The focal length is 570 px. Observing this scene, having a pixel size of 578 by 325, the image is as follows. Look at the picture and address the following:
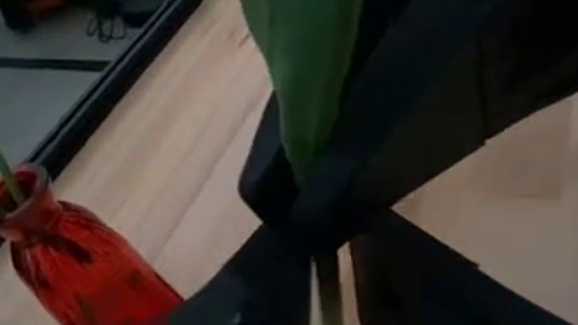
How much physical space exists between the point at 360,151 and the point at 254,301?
0.027 meters

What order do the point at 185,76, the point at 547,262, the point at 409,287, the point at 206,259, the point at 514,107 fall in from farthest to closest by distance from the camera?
the point at 185,76, the point at 206,259, the point at 547,262, the point at 514,107, the point at 409,287

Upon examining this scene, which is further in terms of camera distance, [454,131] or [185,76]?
[185,76]

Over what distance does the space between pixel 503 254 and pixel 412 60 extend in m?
0.221

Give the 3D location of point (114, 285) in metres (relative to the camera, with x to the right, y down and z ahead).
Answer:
(-0.085, 0.060, 0.279)

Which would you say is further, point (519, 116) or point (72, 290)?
point (72, 290)

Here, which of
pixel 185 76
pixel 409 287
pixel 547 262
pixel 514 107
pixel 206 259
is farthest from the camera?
pixel 185 76

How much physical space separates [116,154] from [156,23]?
0.155 m

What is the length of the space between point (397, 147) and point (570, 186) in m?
0.242

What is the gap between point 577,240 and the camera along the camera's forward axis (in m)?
0.268

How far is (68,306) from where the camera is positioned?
0.270 m

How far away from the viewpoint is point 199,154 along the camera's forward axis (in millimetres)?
395

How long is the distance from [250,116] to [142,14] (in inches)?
83.08

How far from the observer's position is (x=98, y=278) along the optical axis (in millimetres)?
274

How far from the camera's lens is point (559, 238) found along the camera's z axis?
10.68 inches

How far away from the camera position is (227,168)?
0.376 meters

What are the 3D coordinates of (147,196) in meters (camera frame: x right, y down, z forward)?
(-0.095, 0.023, 0.382)

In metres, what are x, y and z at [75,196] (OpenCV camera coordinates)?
(-0.153, 0.024, 0.407)

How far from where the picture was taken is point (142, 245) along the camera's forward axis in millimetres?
354

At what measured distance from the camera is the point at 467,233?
0.288 meters

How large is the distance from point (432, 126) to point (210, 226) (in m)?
0.276

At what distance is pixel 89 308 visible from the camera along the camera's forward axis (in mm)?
273

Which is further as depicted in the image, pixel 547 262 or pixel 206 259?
pixel 206 259
